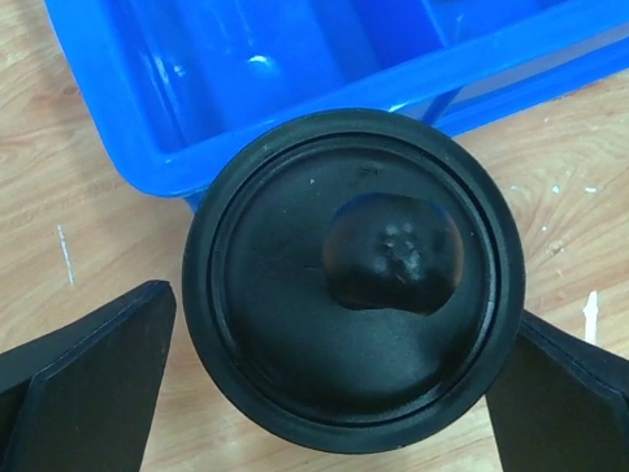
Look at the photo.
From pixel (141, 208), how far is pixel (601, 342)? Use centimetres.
17.9 cm
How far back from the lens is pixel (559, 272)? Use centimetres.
21.1 cm
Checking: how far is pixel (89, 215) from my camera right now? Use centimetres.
20.6 cm
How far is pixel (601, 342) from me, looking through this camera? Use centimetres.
20.8 cm
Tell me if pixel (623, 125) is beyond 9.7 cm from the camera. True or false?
true
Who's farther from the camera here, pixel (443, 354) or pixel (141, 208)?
pixel (141, 208)
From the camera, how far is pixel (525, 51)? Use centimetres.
13.1 cm
